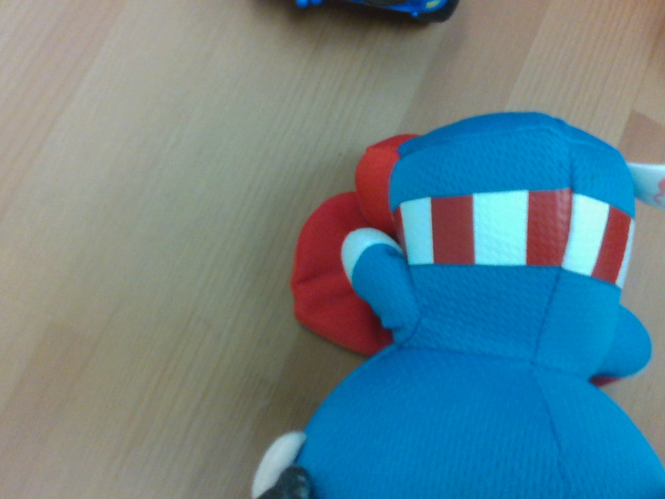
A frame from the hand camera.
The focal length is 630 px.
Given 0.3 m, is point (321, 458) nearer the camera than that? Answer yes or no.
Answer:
Yes
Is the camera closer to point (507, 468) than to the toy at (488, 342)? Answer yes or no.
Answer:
Yes
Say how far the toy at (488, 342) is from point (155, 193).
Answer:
12.6 cm
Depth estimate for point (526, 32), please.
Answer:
24.4 cm
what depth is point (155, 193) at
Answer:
21.8 cm
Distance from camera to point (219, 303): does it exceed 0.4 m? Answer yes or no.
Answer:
No
